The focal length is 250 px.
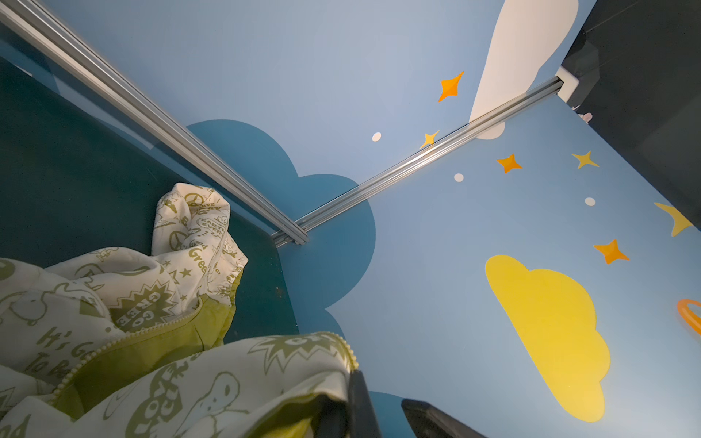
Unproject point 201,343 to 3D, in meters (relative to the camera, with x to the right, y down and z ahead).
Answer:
(-0.165, 0.110, 0.283)

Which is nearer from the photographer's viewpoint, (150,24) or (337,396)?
(337,396)

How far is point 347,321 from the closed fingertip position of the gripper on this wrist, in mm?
612

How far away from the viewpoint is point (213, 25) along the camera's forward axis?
0.33 m

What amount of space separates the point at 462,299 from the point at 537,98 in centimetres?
56.2

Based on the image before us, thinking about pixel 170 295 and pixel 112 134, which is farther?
pixel 112 134

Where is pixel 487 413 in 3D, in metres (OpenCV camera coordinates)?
(0.320, 0.357, 0.544)

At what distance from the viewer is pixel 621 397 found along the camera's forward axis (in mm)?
491

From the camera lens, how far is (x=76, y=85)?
31.8 cm

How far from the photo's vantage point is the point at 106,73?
289mm

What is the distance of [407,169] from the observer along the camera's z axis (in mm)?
730

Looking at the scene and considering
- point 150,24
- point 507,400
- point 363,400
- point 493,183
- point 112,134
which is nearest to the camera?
point 363,400

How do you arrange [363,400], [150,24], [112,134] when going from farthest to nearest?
[112,134] > [150,24] > [363,400]

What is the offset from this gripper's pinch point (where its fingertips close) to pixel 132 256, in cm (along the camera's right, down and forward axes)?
(-22.4, -3.6, 16.6)

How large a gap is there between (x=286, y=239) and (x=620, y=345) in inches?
32.82

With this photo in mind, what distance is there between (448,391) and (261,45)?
2.414 ft

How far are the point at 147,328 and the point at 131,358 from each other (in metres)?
0.03

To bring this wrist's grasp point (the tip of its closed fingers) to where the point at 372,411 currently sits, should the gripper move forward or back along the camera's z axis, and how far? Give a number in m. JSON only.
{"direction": "back", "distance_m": 0.019}

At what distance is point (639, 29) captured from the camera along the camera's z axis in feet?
5.70

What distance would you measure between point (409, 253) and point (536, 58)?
20.82 inches

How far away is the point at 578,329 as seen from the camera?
538mm

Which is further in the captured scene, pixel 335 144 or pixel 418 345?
pixel 418 345

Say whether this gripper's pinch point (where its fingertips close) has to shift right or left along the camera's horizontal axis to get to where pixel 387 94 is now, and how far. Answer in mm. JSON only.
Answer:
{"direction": "right", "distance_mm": 90}

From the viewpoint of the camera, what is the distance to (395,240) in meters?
0.70

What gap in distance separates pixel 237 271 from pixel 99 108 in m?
0.30

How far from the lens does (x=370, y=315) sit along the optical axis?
2.203 feet

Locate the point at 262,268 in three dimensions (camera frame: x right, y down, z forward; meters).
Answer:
(-0.208, 0.064, 0.620)
